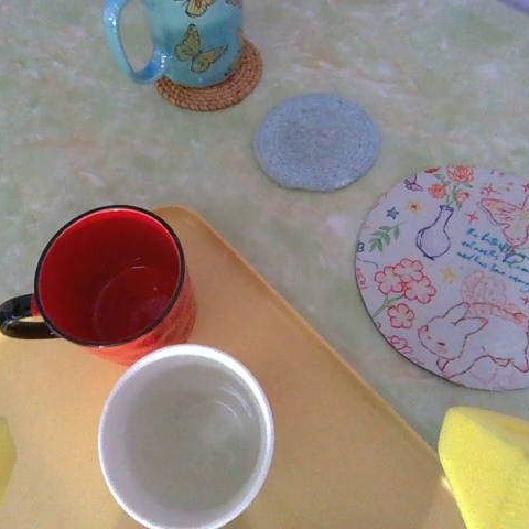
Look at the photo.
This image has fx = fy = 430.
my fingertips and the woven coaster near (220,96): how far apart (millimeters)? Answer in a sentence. Measured from the fingertips, the woven coaster near (220,96) is 369 mm away.
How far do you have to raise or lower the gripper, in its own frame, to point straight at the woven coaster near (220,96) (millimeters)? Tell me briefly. Move the gripper 47 mm up.
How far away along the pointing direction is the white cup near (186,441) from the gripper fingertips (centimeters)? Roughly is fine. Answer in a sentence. The fingertips would come level with the white cup near (186,441) after a forward move of 14 cm.
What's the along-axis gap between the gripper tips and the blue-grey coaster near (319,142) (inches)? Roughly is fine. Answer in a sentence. Only counting the approach direction, the blue-grey coaster near (319,142) is forward of the fingertip plane by 12 in.
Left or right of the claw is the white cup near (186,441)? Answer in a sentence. The side of the gripper that the white cup near (186,441) is on is the left.
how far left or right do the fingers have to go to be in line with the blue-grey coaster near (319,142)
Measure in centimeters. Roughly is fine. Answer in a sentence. The TCP must translate sideways to align with the blue-grey coaster near (319,142), by 9 cm to the right.
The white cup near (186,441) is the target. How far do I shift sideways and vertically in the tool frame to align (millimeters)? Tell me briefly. Move 22 mm to the left and 152 mm down.
